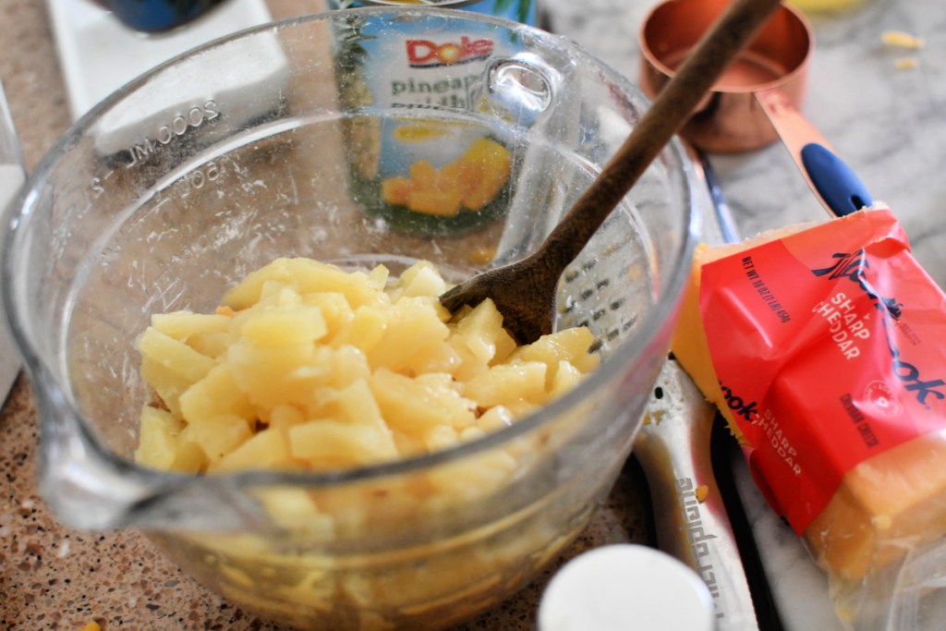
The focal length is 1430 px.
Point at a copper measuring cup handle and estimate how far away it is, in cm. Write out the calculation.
Pixel: (815, 156)
Edges: (762, 90), (856, 210)
Apparent span = √((856 − 762)² + (210 − 90)²) = 152 px
Physical span ≈ 5.5 cm
Distance from the camera = focal length × physical span / apparent span = 1430 × 5.5 / 152 = 51.7 cm
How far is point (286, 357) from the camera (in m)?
0.384
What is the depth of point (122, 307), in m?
0.445
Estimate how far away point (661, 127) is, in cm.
38.7
